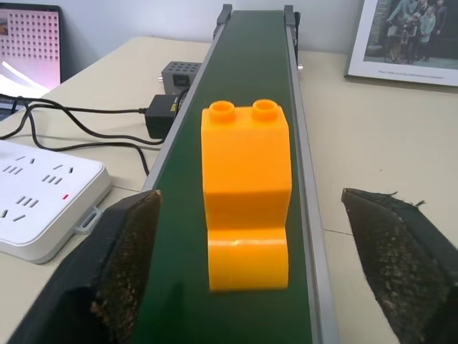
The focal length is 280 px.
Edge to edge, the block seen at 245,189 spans 3 centimeters.
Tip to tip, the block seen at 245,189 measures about 7 centimeters.
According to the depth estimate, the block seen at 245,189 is 10 centimeters from the camera.
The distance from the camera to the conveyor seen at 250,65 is 31 centimeters.
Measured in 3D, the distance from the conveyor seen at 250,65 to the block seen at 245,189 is 24 centimeters.
